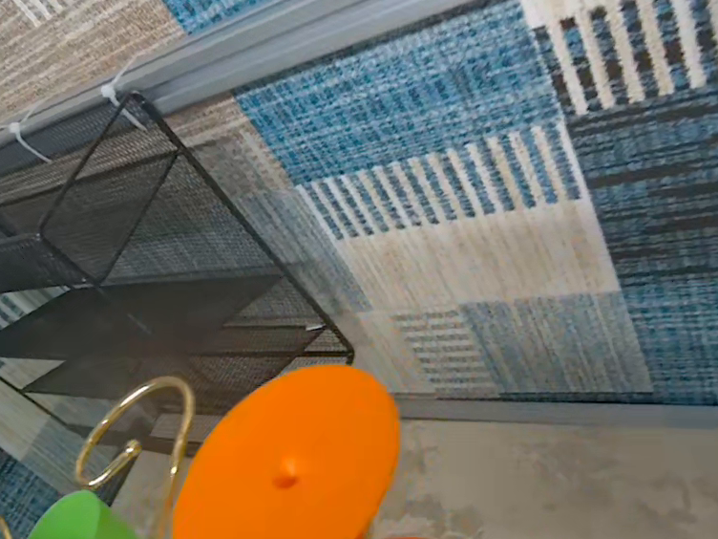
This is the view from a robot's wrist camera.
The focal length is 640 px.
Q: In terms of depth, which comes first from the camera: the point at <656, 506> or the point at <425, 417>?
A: the point at <656, 506>
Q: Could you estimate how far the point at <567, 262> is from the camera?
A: 48.3 centimeters
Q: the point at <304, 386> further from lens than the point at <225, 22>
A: no
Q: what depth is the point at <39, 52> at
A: 49.5 centimeters
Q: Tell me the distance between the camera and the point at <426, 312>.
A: 57.6 centimeters
